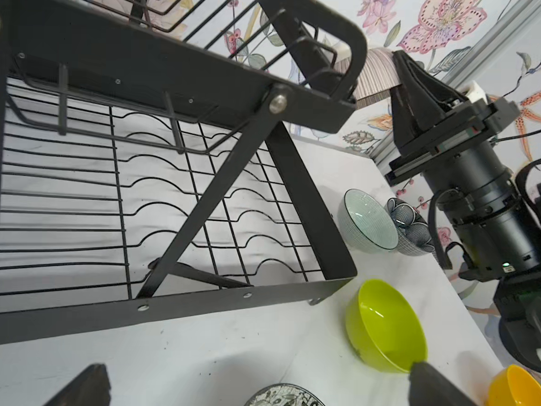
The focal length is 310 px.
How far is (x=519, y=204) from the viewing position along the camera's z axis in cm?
26.3

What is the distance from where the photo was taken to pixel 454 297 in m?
0.628

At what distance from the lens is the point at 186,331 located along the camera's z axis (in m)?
0.302

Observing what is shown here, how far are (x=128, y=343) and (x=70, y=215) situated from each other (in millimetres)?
129

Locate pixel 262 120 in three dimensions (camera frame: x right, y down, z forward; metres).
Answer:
(-0.004, -0.033, 0.134)

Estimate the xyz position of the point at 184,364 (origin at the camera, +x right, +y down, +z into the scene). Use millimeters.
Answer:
(-80, 139, 284)

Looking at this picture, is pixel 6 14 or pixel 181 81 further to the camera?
pixel 181 81

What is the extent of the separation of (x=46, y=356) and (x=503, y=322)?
36.1cm

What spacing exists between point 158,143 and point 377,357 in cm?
35.9

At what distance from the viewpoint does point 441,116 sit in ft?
0.857

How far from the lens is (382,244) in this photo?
1.724 feet

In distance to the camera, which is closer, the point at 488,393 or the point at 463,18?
the point at 488,393

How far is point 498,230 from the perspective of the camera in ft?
0.860

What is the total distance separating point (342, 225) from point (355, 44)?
397mm

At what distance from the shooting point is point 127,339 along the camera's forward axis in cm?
27.0

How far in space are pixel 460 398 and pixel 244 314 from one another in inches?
11.45

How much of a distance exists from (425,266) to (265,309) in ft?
1.371

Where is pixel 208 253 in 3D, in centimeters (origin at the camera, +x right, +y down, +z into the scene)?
(-7.1, 5.4, 35.0)

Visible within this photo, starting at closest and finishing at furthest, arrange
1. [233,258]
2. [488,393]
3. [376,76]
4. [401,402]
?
[376,76]
[233,258]
[401,402]
[488,393]

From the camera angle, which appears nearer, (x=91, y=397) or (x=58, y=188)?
(x=91, y=397)

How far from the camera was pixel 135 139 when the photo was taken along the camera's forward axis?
0.378 meters

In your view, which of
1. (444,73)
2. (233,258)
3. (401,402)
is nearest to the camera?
(233,258)

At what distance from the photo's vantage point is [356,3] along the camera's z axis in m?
0.545
